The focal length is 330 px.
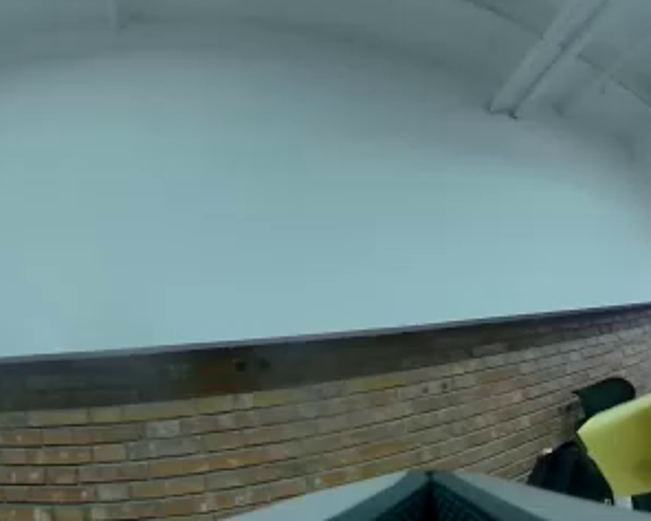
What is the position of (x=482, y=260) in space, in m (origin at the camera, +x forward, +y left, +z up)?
(1.287, -0.650, 0.014)

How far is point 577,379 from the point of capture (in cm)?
124.8

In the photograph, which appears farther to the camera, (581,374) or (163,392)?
(581,374)

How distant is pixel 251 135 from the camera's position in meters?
1.348

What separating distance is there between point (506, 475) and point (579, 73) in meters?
2.677

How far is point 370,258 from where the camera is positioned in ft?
3.905

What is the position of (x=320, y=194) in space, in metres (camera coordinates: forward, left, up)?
(1.276, 0.024, 0.248)

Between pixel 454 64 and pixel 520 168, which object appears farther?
pixel 454 64

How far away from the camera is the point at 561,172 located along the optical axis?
174.6 centimetres

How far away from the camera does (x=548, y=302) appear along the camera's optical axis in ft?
4.129

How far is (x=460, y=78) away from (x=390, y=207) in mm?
1283

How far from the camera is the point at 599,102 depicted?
6.661 feet

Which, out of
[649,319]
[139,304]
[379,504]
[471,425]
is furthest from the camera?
[649,319]

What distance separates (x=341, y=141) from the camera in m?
1.425

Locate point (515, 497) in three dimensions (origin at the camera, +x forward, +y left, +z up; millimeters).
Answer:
(67, -50, -66)

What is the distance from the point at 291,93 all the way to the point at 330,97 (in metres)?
0.181

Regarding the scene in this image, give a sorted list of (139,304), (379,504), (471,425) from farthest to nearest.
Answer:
(471,425) → (139,304) → (379,504)

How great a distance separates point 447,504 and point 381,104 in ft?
5.778

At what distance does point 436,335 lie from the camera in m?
1.241

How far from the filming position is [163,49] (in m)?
1.497

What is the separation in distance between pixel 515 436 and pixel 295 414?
35.31 inches

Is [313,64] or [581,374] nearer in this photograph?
[581,374]

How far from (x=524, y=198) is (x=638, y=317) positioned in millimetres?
1220
